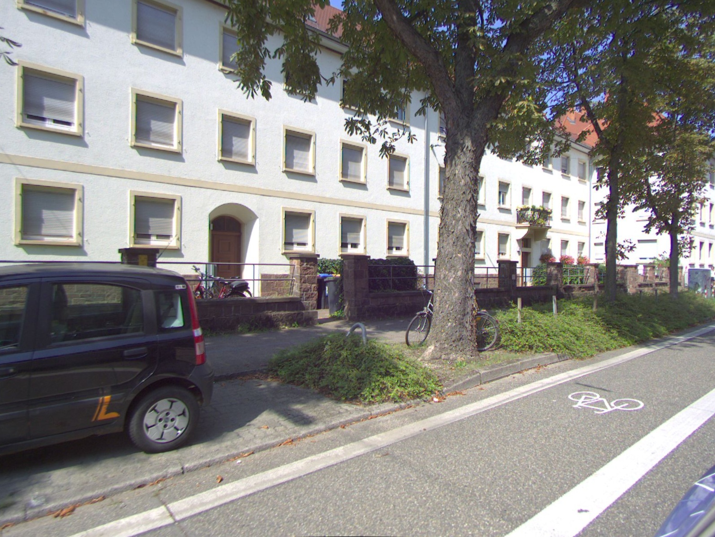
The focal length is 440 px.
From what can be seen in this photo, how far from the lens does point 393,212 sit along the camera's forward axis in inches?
808

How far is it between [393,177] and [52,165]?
13.4 metres

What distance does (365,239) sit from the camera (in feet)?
63.6

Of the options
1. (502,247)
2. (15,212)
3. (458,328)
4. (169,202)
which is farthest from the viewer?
(502,247)

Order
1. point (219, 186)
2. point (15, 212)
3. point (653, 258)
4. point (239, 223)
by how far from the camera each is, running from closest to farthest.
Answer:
point (15, 212) → point (219, 186) → point (239, 223) → point (653, 258)

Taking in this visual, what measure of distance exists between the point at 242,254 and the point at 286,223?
2.04m

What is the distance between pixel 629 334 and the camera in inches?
379

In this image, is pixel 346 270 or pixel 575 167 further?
pixel 575 167

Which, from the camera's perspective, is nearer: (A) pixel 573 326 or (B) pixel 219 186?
(A) pixel 573 326

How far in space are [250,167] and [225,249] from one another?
2.98m

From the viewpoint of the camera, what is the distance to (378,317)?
38.1 ft

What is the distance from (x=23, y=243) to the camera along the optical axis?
1159cm

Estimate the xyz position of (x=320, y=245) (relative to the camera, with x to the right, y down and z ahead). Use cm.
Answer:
(-151, -91, 1784)

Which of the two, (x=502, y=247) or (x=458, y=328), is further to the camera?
(x=502, y=247)

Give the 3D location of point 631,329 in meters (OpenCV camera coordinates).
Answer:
(5.99, 1.28, 9.79)

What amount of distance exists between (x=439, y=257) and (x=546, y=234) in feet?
78.0

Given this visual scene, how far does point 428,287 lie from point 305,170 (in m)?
11.2

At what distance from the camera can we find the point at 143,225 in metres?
13.7

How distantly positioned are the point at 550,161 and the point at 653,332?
22.8 m

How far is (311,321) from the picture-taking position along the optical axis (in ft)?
33.6

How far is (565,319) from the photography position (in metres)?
8.86

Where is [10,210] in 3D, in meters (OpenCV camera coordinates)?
(-9.06, -1.46, 11.47)

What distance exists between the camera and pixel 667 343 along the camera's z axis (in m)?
9.06
